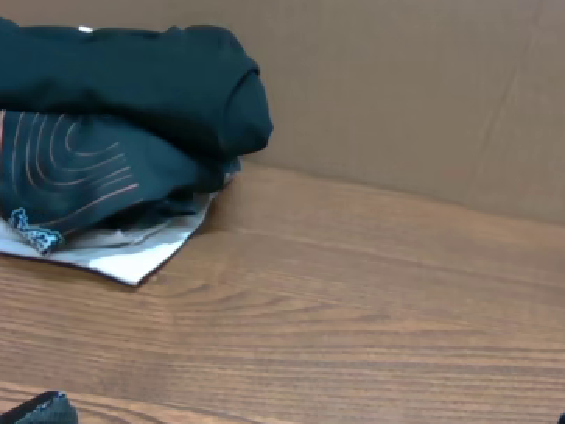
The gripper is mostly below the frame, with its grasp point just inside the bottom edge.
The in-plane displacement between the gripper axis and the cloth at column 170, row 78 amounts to 113 mm left and 15 mm up.
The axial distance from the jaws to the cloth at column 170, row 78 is 329 mm.
